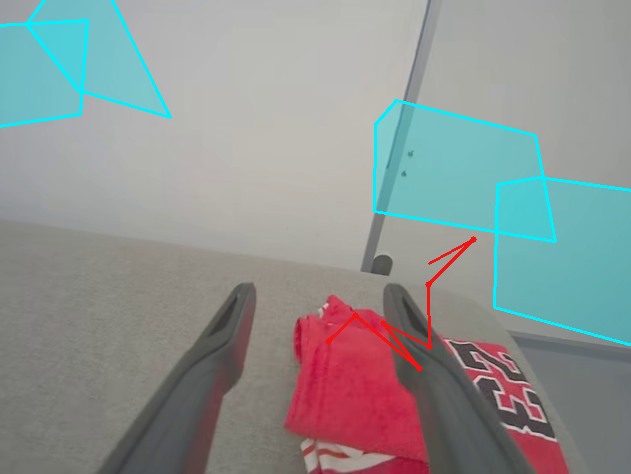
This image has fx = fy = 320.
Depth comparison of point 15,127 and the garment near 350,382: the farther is point 15,127.
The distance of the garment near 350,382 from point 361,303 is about 0.157 m.
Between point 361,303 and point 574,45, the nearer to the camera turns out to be point 361,303.
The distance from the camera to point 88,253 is 0.388 m.
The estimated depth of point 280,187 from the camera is 0.580 m.
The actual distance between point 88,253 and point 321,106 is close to 0.382 m.
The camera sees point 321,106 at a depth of 0.507 m.
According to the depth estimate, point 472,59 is 0.546 m from the camera.
